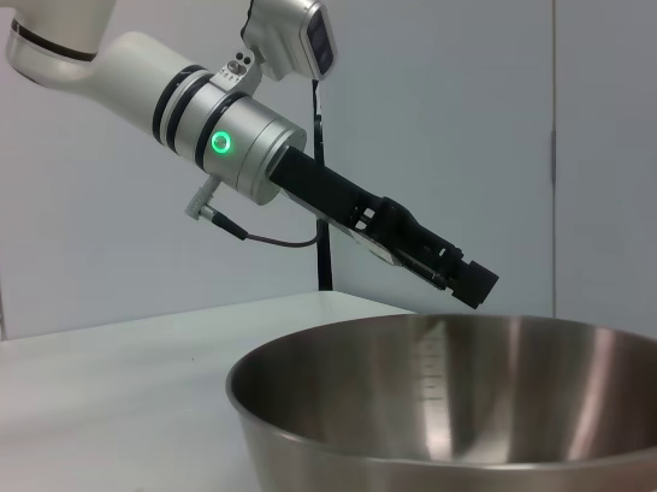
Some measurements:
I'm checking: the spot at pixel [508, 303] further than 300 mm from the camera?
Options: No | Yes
Yes
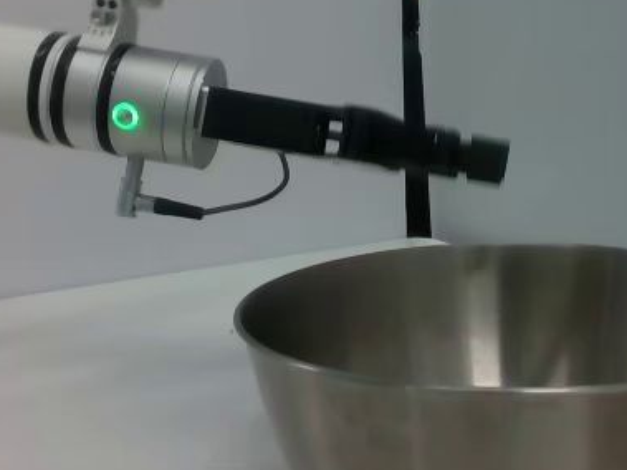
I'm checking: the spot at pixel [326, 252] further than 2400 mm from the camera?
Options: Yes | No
No
